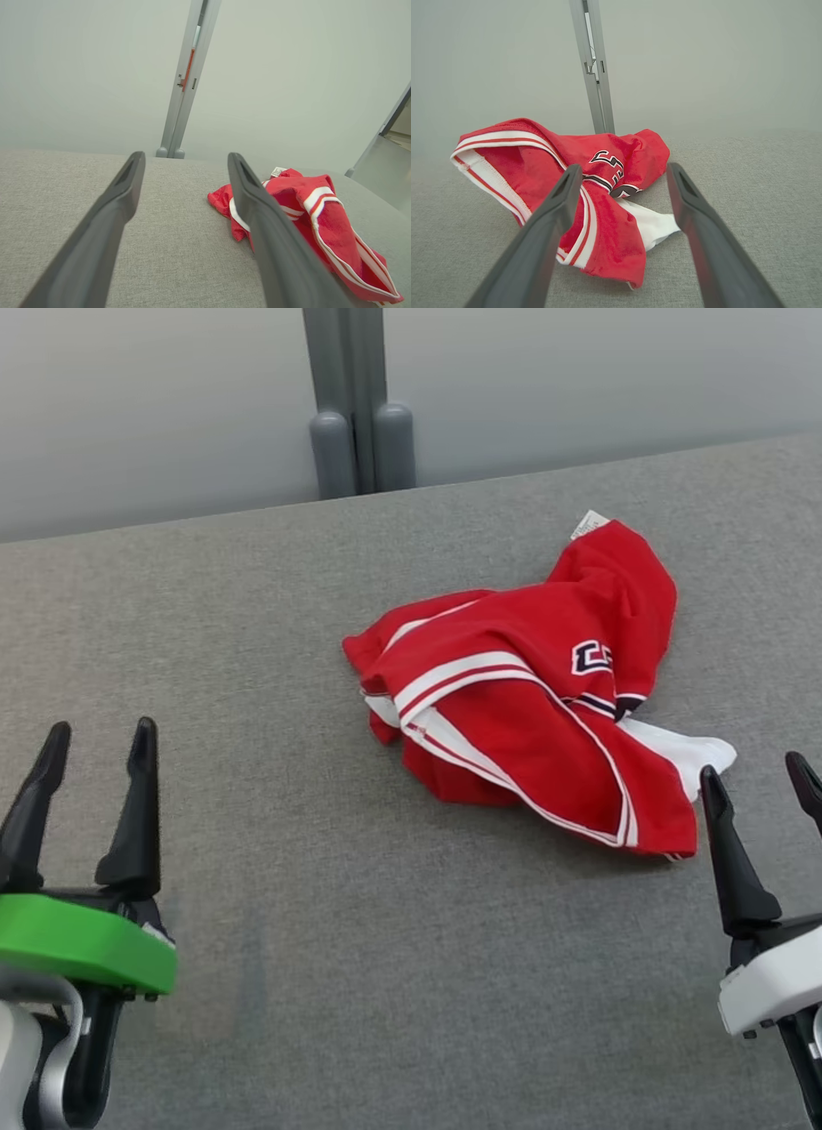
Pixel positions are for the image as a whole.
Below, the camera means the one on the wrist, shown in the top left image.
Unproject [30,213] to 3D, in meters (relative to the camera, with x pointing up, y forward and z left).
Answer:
(-0.074, 0.229, 0.212)

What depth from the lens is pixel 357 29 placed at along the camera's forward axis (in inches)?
30.06

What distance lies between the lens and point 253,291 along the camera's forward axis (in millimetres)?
244

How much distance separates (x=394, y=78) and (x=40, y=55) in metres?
1.321

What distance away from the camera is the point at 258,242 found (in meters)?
0.074

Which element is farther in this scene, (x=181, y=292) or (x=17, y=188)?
(x=17, y=188)

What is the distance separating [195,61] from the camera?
635 mm

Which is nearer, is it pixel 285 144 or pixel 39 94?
pixel 39 94

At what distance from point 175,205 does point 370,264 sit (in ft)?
0.832

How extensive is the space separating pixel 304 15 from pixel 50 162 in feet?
2.679

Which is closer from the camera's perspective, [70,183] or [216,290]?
[216,290]

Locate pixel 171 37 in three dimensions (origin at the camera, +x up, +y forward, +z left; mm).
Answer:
(335, 577, 96)

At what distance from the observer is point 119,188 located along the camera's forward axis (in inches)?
3.07

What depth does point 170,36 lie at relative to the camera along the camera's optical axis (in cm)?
57.5

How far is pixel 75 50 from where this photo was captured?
0.510 metres

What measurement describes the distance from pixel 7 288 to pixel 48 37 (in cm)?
57.4

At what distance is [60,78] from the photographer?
53.1 centimetres

